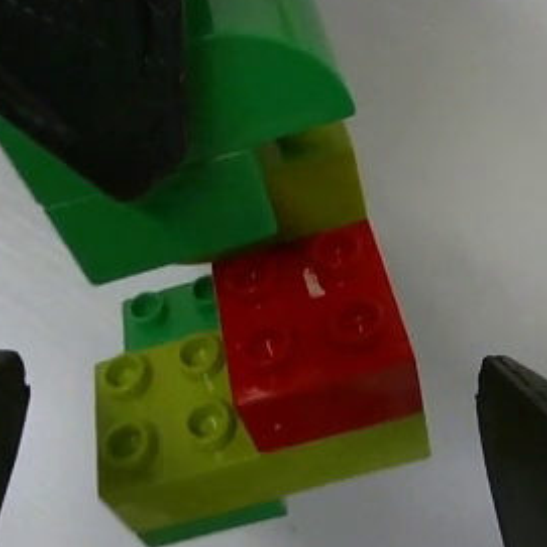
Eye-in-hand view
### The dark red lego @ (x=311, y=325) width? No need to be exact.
3 cm

